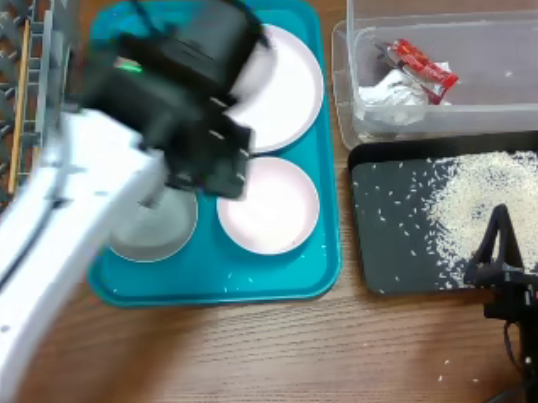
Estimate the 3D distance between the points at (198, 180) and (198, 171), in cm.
0.7
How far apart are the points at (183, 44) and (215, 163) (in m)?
0.14
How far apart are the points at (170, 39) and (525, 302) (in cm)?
38.7
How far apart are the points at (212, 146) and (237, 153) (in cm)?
3.1
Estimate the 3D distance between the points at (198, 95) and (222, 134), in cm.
17.4
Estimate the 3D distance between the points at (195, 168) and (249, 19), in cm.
14.4
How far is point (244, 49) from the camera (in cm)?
55.4
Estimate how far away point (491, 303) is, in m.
0.71
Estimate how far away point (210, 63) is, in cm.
52.1
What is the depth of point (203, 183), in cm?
63.9
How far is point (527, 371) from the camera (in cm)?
68.0
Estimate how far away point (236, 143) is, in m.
0.67
